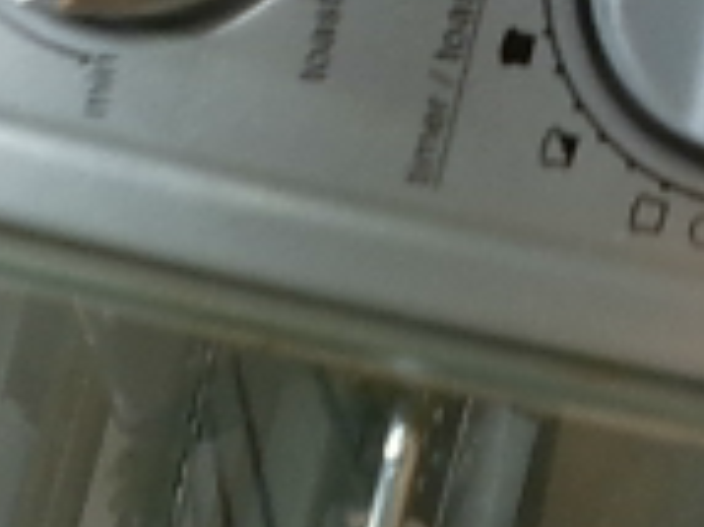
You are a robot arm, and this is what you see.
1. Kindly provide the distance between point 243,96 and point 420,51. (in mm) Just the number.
17
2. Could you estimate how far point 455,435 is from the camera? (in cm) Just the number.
15.7
